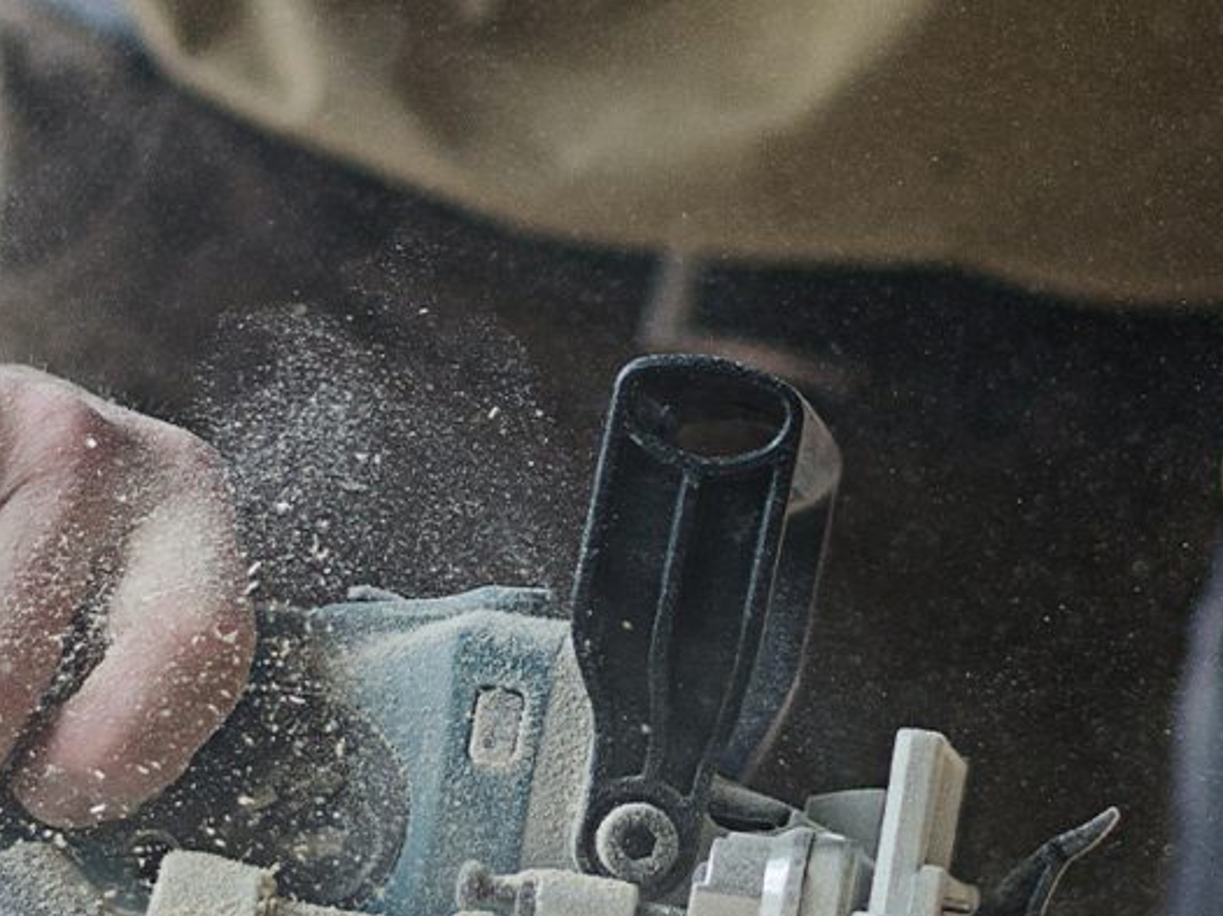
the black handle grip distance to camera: 482 mm
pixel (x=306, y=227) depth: 528 mm
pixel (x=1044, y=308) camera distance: 522 mm
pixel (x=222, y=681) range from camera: 495 mm
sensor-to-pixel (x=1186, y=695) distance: 516 mm
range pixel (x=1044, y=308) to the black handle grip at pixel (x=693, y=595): 92 mm
